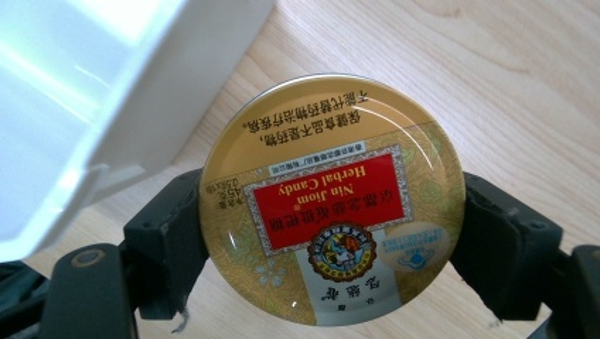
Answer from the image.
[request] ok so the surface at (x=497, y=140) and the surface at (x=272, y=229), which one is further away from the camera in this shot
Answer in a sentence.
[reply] It's the surface at (x=497, y=140).
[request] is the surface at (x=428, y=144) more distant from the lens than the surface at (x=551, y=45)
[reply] No.
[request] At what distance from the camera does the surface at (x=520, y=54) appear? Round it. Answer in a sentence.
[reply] It's roughly 21 cm from the lens.
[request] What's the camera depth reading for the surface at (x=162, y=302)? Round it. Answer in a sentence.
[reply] I'd say 6 cm.
